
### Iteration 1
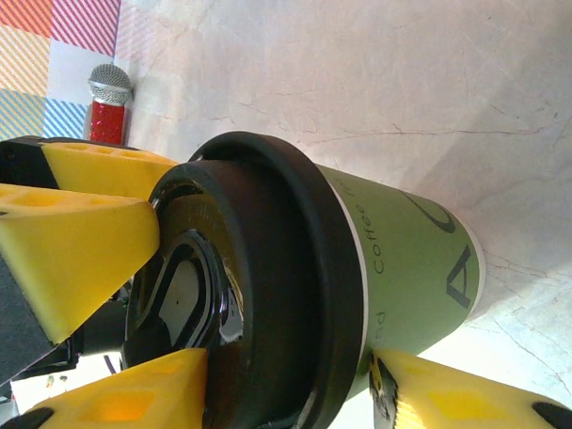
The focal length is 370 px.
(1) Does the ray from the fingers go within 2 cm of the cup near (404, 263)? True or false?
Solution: false
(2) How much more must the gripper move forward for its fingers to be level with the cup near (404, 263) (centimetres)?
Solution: approximately 2.0 cm

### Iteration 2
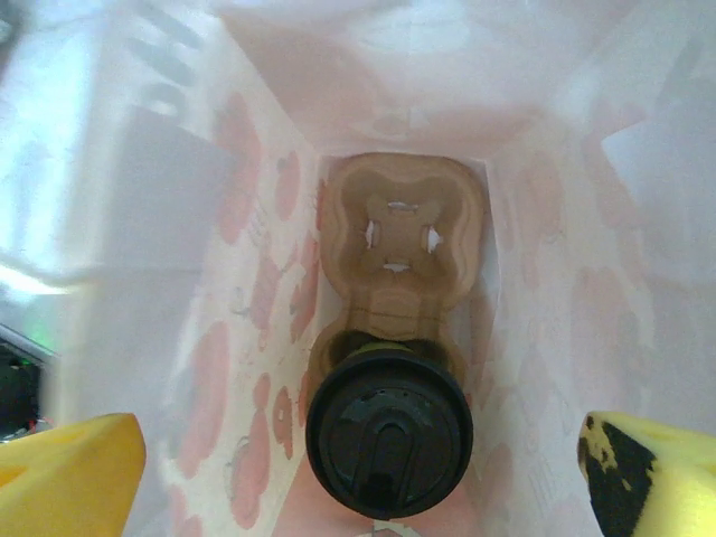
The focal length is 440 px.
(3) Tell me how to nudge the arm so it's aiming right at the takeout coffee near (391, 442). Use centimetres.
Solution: 1.7 cm to the right, then 10.0 cm down

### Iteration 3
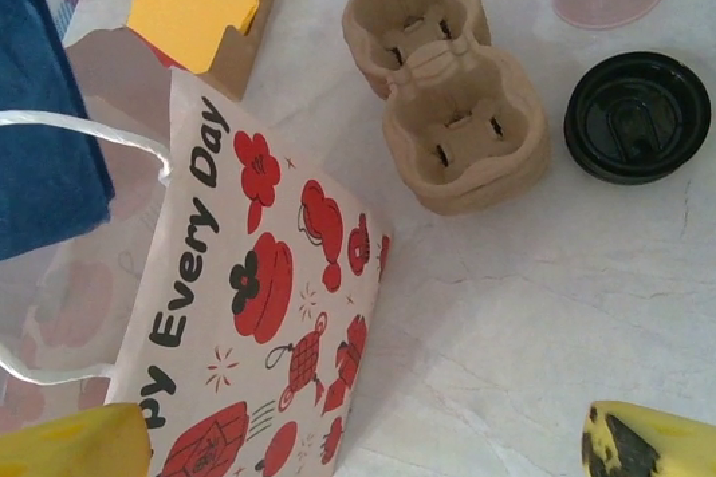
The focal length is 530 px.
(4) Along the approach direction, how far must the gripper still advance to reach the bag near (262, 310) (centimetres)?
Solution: approximately 15.9 cm

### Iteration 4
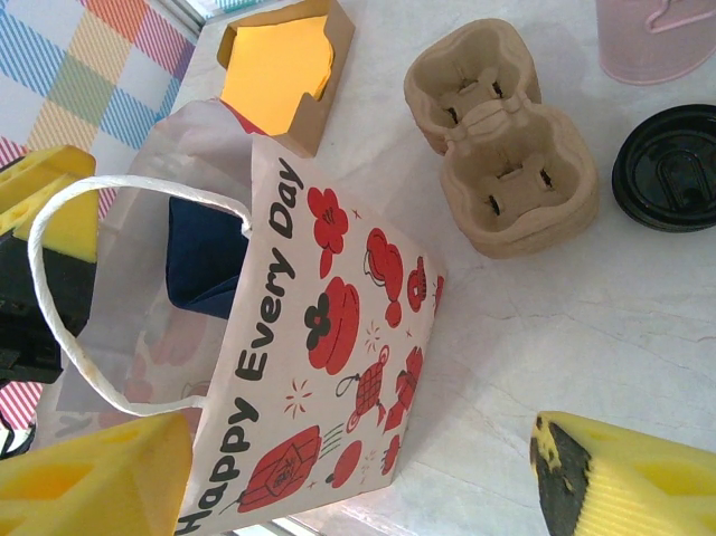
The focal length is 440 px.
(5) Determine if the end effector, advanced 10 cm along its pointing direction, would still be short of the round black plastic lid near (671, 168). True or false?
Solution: true
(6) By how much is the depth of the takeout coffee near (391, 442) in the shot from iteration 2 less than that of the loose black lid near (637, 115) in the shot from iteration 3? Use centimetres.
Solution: 15.9 cm
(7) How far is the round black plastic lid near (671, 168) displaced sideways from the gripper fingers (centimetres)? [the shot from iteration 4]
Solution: 23.9 cm to the right
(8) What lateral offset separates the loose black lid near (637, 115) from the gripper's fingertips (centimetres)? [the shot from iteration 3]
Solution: 20.0 cm to the right
